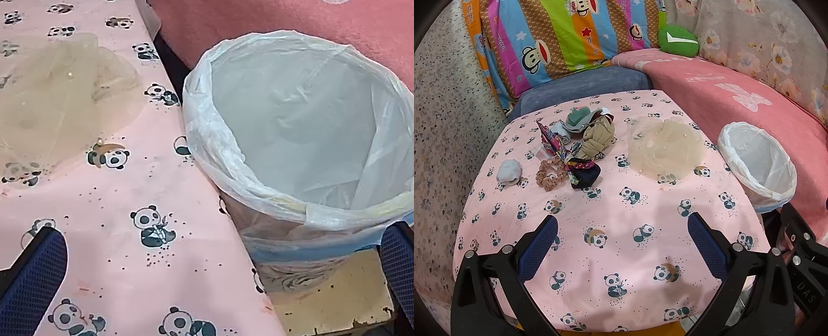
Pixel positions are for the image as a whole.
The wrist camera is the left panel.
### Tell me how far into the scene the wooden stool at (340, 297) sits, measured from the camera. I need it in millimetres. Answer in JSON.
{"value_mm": 499}

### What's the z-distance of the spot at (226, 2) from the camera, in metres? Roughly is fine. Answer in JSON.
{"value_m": 0.56}

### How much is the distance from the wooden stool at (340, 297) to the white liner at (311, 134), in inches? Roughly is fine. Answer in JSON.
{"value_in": 9}

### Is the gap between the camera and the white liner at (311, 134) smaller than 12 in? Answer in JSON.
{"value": false}

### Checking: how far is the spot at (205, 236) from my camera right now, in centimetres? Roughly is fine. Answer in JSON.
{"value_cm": 28}

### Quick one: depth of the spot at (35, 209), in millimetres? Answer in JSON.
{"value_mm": 278}

